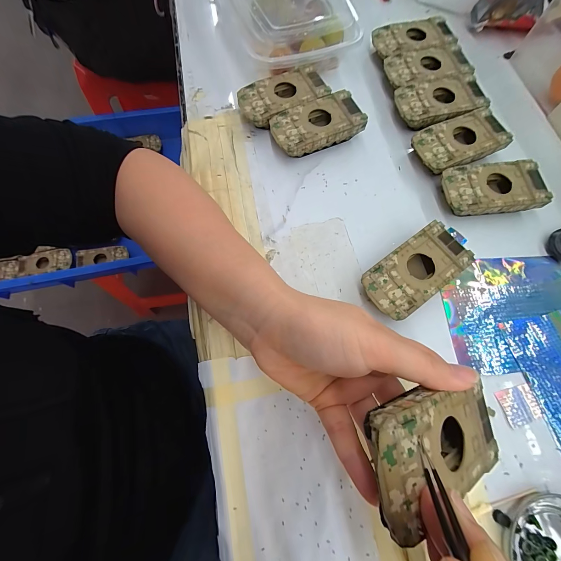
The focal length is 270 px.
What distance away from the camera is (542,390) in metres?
0.226

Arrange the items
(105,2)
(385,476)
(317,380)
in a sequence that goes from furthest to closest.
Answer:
(105,2)
(317,380)
(385,476)

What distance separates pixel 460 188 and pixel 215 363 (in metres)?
0.284

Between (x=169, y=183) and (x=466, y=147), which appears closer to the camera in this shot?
(x=169, y=183)

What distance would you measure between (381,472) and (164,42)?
0.906 m

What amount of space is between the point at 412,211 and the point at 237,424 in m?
0.260

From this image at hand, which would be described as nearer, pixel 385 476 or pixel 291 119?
pixel 385 476

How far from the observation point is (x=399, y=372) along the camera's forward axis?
0.455 ft

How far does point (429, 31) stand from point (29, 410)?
542mm

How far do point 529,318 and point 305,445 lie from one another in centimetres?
23.1

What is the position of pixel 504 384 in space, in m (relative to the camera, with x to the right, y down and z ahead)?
(0.190, 0.088, 0.227)

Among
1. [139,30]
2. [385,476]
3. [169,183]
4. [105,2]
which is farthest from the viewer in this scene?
[139,30]

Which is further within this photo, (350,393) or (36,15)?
(36,15)

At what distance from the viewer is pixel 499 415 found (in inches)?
8.67

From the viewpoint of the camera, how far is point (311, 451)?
207 mm

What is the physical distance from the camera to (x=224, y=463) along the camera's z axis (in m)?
0.204

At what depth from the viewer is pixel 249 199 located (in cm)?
27.9

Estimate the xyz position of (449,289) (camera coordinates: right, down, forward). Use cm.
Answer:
(15.9, 0.8, 25.2)

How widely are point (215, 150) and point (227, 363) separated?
0.226 m

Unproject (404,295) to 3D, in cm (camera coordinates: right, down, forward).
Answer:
(10.4, 1.3, 22.6)

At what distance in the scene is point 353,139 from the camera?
1.003 ft

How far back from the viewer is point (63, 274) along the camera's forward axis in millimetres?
478

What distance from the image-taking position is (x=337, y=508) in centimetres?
19.7
